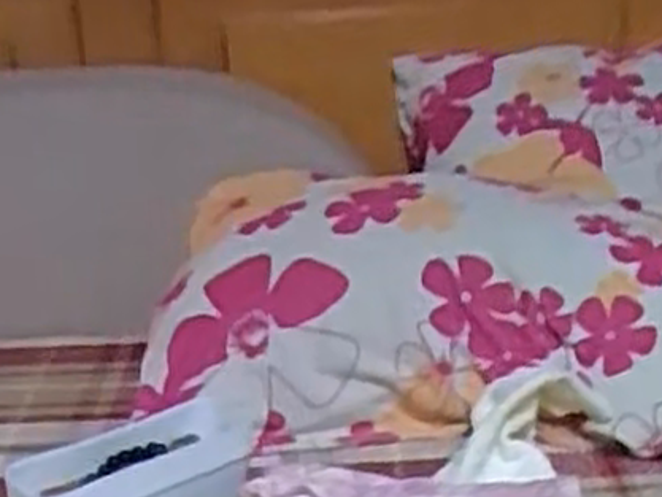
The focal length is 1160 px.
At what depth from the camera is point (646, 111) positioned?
4.807 ft

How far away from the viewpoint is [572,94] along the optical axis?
4.999ft

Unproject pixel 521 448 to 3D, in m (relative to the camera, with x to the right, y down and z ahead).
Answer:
(0.179, 0.187, 1.080)

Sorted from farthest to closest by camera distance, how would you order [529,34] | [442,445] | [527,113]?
1. [529,34]
2. [527,113]
3. [442,445]

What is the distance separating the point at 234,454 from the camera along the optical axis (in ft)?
3.362

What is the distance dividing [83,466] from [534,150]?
74.0 cm

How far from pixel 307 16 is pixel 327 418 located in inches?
31.78

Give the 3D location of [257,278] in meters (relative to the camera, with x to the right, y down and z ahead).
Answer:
(-0.080, 0.033, 1.269)

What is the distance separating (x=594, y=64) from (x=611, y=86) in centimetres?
6.8

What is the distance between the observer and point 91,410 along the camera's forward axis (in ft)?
4.224

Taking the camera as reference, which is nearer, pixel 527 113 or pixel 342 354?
pixel 342 354

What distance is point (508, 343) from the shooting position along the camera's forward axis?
1165 mm

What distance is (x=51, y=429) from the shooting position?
1.249m

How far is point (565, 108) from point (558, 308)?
0.440 metres

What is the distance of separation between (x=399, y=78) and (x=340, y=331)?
572mm

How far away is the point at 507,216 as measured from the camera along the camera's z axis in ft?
4.151

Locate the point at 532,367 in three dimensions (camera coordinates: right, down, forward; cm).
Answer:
(19.4, 11.5, 111.5)

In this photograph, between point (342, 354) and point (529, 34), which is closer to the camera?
point (342, 354)

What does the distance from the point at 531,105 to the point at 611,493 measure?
601mm

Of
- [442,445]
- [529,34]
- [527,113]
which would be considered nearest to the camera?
[442,445]

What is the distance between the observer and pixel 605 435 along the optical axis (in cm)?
111.8

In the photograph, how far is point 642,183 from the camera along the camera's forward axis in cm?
144.6
